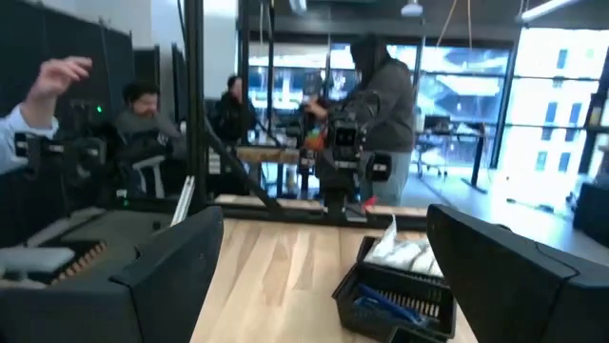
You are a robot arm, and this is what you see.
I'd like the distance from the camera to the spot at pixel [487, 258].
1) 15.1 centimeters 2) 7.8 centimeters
2
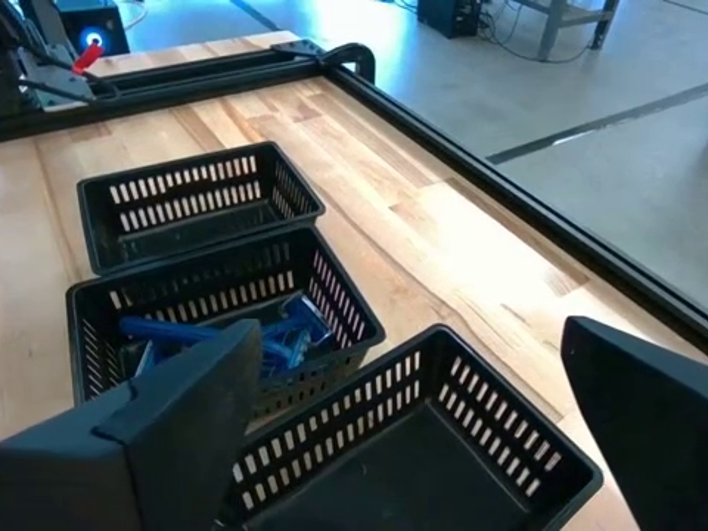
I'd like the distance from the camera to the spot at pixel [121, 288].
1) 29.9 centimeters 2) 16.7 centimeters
1
